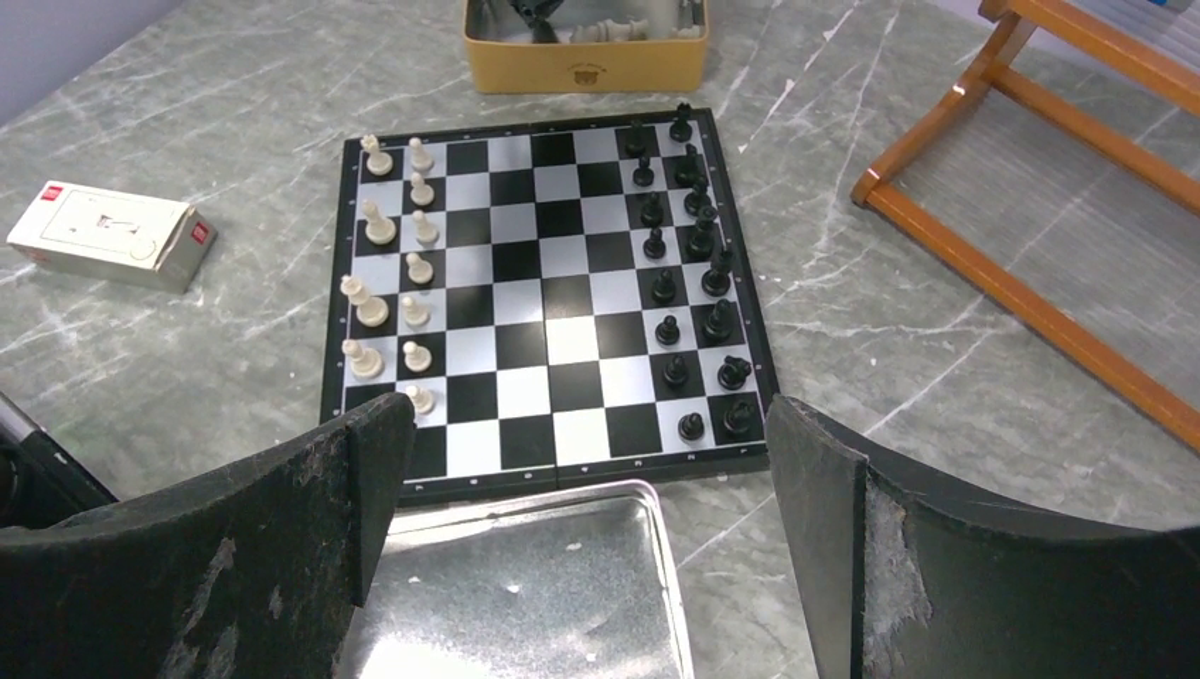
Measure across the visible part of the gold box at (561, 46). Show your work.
True span ≈ 18.4 cm
Edges: (466, 46), (706, 46)
Span in the image = 706 - 466 = 240 px
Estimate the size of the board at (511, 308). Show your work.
True span ≈ 28.3 cm
Edges: (328, 327), (754, 285)
Span in the image = sqrt((754 - 328)^2 + (327 - 285)^2) = 428 px
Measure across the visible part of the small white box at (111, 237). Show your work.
True span ≈ 6.0 cm
Edges: (104, 278), (120, 192)
Span in the image = sqrt((120 - 104)^2 + (278 - 192)^2) = 87 px
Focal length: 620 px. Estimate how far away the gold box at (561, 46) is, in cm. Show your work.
Depth = focal length * true span / span in the image = 620 * 18.4 / 240 = 47.5 cm
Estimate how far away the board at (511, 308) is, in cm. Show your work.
Depth = focal length * true span / span in the image = 620 * 28.3 / 428 = 41.0 cm
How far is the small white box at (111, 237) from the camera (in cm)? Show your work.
Depth = focal length * true span / span in the image = 620 * 6.0 / 87 = 42.8 cm
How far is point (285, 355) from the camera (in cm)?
40.8
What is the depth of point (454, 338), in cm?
39.5
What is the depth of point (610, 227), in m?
0.430
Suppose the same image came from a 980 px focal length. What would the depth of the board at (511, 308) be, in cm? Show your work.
Depth = focal length * true span / span in the image = 980 * 28.3 / 428 = 64.8 cm
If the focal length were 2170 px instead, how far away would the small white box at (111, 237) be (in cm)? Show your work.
Depth = focal length * true span / span in the image = 2170 * 6.0 / 87 = 149.7 cm
